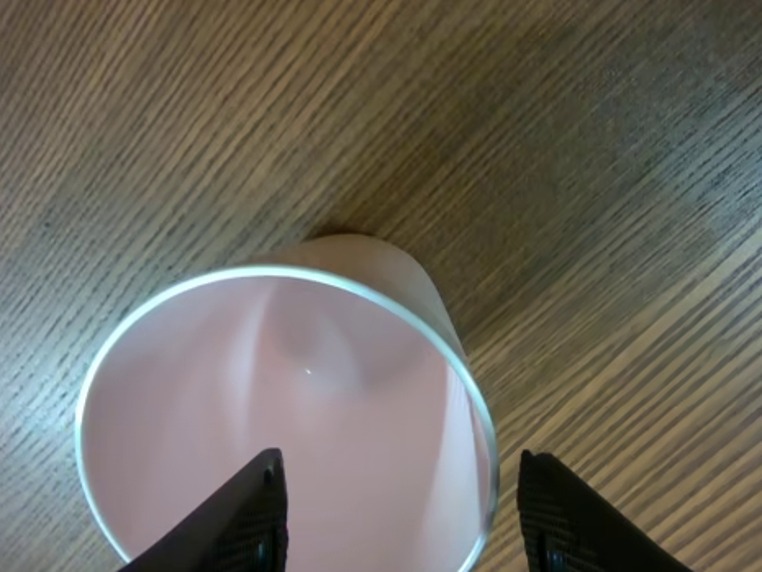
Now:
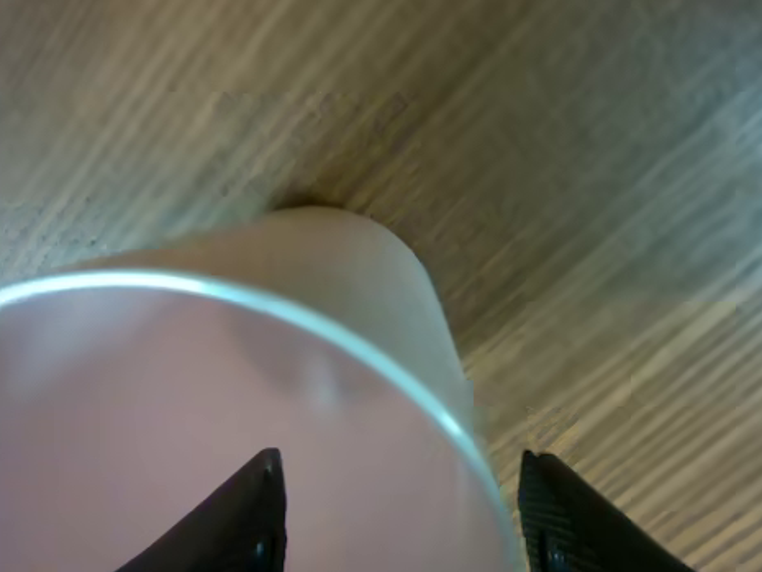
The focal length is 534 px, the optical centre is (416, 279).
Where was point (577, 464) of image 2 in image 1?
[557, 448]
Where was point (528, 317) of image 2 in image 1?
[514, 326]
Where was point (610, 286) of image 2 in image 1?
[578, 301]
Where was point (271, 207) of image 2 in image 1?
[313, 236]
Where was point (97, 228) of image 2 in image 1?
[176, 255]
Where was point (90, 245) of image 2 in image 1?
[168, 269]
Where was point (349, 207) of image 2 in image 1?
[376, 235]
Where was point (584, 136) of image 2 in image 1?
[554, 186]
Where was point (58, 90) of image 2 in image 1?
[153, 150]
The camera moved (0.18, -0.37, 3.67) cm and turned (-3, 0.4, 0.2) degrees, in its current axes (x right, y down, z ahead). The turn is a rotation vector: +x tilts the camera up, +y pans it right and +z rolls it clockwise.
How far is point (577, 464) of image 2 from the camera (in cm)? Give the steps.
Same point in image 1: (557, 448)
Lens distortion: small
Corrected for the turn = (557, 448) rotated by (3, -0.4, -0.2) degrees = (551, 417)
Parallax in y = 417 − 464 = -47 px
Pixels from centre = 417 − 279 = 138 px
Depth = (focal length × move down − pixels from centre × move ahead) / parallax = (534 × (-0.37) − 138 × 3.67) / (-47) = (-197.58 − 506.46) / (-47) = -704.04 / (-47) = 15.0 cm
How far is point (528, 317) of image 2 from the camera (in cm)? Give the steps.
Same point in image 1: (514, 326)
Lens distortion: small
Corrected for the turn = (514, 326) rotated by (3, -0.4, -0.2) degrees = (510, 298)
Parallax in y = 298 − 317 = -19 px
Pixels from centre = 298 − 279 = 19 px
Depth = (focal length × move down − pixels from centre × move ahead) / parallax = (534 × (-0.37) − 19 × 3.67) / (-19) = (-197.58 − 69.73) / (-19) = -267.31 / (-19) = 14.1 cm
